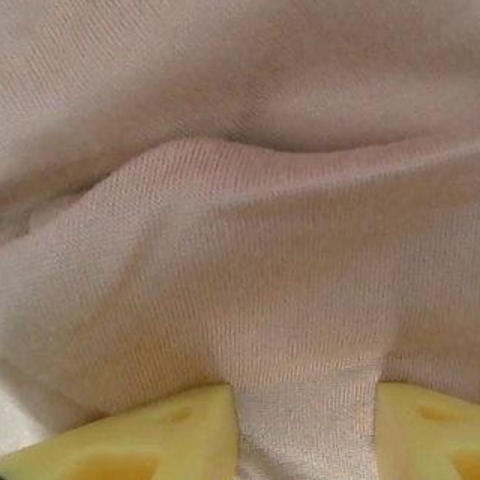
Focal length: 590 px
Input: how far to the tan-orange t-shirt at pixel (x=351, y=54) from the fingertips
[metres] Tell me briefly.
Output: 0.06 meters, roughly.
